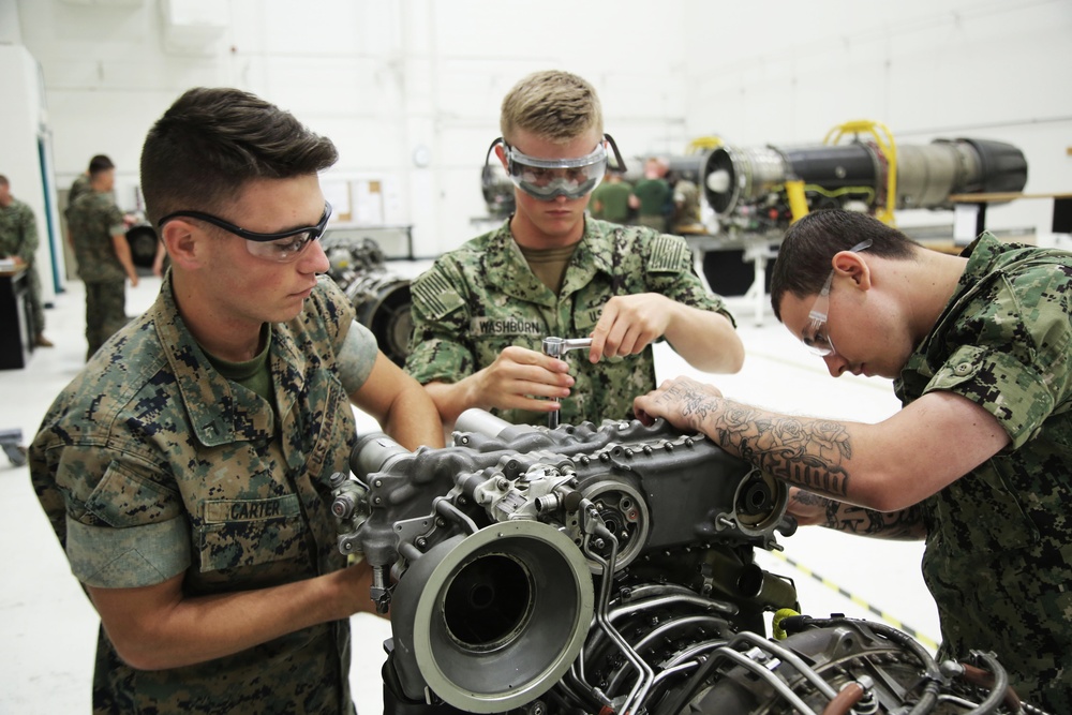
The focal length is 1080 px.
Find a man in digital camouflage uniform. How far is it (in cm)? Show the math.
Position in the image: (557, 283)
Opposite edges: (545, 421), (570, 74)
Span in pixels = √((570 - 545)² + (421 - 74)²) = 348 px
Real span ≈ 68.0 cm
Distance = focal length × real span / span in pixels = 1080 × 68.0 / 348 = 211.0 cm
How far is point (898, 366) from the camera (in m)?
1.710
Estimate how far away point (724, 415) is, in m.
1.590
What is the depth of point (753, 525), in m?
1.597
